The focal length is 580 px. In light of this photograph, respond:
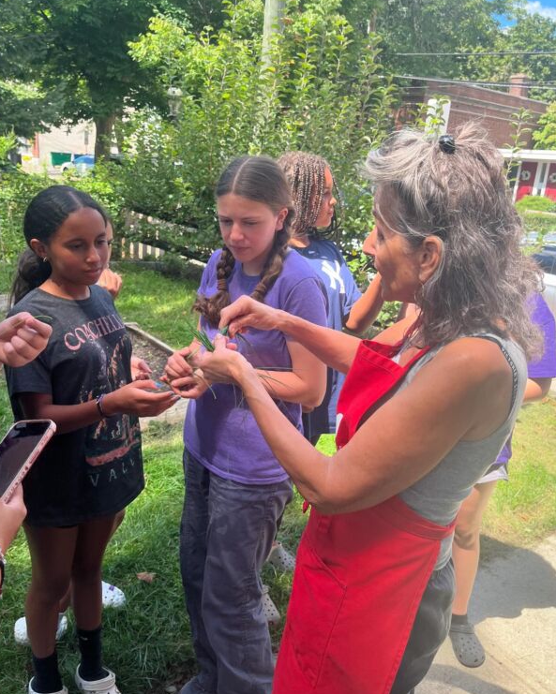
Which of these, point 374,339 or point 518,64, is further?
point 518,64

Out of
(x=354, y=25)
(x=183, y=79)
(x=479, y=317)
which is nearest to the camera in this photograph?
(x=479, y=317)

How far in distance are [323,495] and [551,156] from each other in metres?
38.1

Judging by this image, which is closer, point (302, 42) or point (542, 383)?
point (542, 383)

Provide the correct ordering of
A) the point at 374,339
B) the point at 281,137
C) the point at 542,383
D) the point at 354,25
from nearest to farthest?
the point at 374,339, the point at 542,383, the point at 281,137, the point at 354,25

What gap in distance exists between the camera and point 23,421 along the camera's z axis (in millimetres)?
1671

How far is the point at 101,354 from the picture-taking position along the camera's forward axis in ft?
6.92

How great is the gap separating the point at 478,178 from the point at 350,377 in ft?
1.95

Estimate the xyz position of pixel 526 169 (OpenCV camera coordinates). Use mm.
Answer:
(16265, -11660, 38147)

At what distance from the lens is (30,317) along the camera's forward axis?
178 cm

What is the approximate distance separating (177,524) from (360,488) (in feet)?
7.82

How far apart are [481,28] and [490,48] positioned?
5.12m

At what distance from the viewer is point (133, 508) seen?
3.64 m

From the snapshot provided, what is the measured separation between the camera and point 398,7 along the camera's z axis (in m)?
29.7

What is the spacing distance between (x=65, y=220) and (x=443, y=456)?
1.51 meters

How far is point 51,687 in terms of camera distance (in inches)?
85.7

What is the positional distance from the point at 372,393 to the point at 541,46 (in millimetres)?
67519

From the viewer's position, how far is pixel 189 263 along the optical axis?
392 inches

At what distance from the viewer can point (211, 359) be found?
5.81 ft

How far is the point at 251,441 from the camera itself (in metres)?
2.07

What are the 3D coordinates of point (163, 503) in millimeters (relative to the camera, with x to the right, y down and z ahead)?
(-729, 998, 3694)

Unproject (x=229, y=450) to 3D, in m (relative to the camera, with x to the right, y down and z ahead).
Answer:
(-0.18, 0.38, 2.09)

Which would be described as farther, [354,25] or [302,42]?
[354,25]
